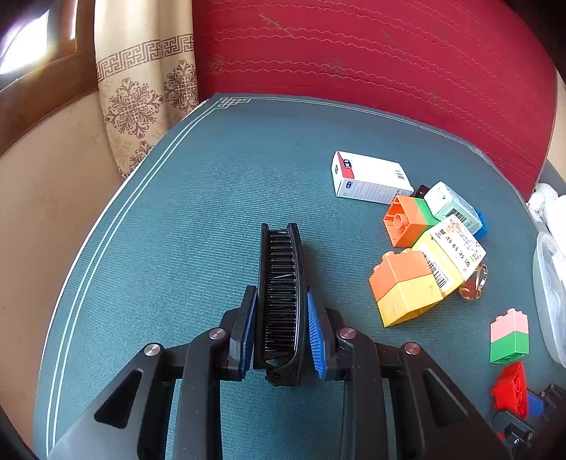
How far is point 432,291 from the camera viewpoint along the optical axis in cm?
10.3

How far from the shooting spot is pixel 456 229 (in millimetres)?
119

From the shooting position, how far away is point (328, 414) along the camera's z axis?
0.087 m

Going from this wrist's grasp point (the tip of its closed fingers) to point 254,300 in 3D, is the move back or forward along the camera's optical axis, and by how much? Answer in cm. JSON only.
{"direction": "back", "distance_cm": 2.6}

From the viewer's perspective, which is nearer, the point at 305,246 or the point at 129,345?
the point at 129,345

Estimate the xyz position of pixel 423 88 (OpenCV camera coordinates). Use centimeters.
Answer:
(40.7, -41.6, 39.8)

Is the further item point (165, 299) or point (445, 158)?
point (445, 158)

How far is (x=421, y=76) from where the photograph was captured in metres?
0.377

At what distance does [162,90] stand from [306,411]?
528 millimetres

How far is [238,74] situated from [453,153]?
1.770ft

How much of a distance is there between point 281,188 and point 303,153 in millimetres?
74

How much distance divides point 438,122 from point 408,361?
708 millimetres

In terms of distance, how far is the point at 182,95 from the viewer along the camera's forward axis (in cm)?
40.0

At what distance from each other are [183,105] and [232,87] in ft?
0.460

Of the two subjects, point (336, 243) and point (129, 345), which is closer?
point (129, 345)

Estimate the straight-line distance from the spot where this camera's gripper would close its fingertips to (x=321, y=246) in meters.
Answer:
0.051

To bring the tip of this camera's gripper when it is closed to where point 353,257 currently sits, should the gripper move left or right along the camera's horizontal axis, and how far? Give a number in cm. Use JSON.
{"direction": "right", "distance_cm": 5.5}

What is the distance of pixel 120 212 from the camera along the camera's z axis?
0.584 feet

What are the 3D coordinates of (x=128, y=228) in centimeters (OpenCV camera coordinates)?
(-13.7, -0.7, 16.4)

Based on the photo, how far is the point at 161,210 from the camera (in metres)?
0.178

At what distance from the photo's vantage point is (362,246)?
0.161m

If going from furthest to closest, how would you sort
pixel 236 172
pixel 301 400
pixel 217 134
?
1. pixel 217 134
2. pixel 236 172
3. pixel 301 400

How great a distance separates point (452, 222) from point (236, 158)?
0.223 m

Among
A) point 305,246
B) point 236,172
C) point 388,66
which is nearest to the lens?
point 305,246

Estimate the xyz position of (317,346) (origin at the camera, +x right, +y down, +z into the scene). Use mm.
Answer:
(15, 43, 75)

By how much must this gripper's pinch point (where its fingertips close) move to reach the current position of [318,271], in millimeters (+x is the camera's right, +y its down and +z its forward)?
(28, -11, 15)

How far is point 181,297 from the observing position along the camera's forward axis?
12.8 cm
